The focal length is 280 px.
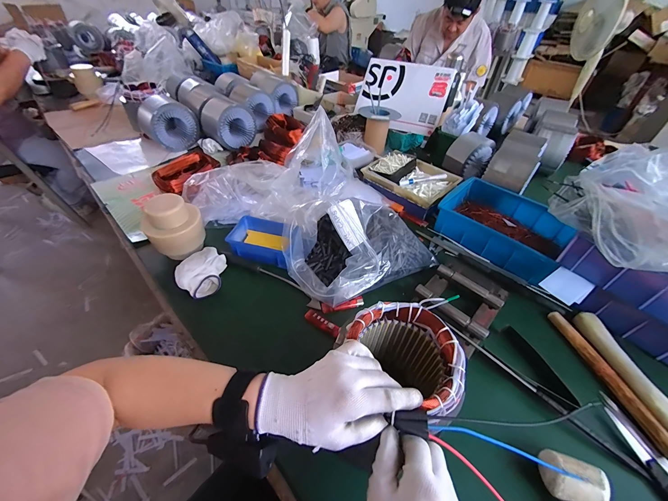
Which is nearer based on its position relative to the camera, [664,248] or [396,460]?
[396,460]

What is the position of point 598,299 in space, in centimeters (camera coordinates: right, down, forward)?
(52.7, 9.7, 55.9)

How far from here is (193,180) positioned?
2.043 feet

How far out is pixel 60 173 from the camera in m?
1.833

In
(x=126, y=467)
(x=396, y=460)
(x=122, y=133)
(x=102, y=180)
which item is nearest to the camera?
(x=396, y=460)

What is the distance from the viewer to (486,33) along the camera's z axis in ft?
5.827

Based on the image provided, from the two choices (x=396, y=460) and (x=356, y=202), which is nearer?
(x=396, y=460)

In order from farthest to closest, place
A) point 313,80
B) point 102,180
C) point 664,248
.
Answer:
point 313,80 → point 102,180 → point 664,248

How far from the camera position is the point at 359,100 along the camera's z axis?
1153 mm

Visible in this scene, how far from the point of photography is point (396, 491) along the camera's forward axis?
0.239m

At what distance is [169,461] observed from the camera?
102.2 cm

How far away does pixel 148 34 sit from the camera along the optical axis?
66.49 inches

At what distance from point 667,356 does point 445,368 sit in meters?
0.497

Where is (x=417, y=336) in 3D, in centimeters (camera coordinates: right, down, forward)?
(11.0, 11.5, 37.3)

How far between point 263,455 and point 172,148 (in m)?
1.118

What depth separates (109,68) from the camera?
1.824 m

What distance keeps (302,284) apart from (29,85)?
7.023 ft

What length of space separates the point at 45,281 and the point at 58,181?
681mm

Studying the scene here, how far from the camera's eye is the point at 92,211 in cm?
205.1

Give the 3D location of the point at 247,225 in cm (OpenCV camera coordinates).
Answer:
(-21.2, -6.0, 68.7)

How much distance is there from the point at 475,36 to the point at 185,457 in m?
2.700

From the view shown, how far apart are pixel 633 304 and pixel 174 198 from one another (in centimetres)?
89.9

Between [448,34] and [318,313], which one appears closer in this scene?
[318,313]
